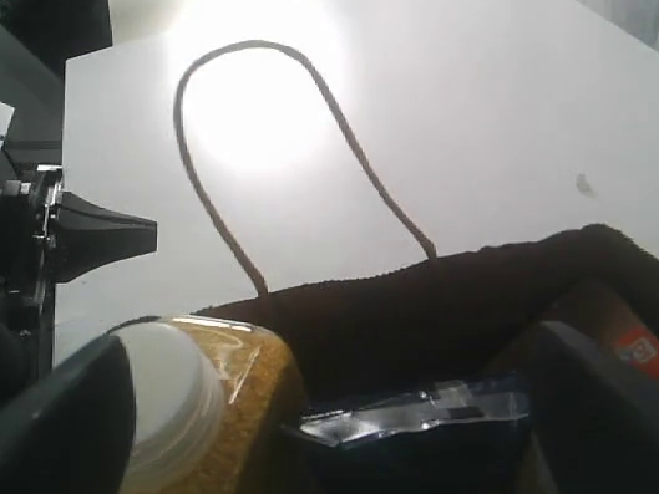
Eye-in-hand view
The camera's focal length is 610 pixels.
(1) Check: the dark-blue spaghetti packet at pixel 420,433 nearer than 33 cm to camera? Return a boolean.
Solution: true
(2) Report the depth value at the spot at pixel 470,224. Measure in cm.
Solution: roughly 61.6 cm
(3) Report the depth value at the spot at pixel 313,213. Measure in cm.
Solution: roughly 66.7 cm
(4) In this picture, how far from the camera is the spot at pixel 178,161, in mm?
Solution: roughly 779 mm
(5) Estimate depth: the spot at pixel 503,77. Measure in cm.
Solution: roughly 78.4 cm
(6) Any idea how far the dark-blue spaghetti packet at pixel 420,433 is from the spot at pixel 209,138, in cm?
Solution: roughly 66.8 cm
